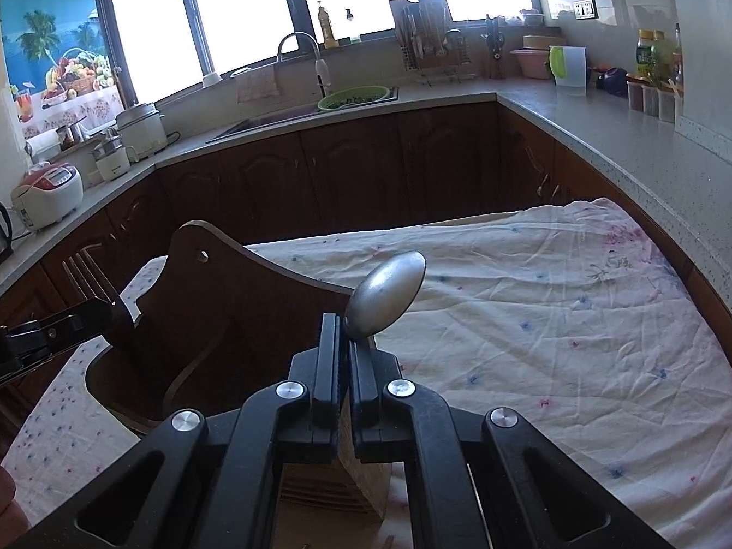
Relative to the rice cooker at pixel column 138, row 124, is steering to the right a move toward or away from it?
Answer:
away from
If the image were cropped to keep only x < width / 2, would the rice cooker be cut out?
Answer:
no
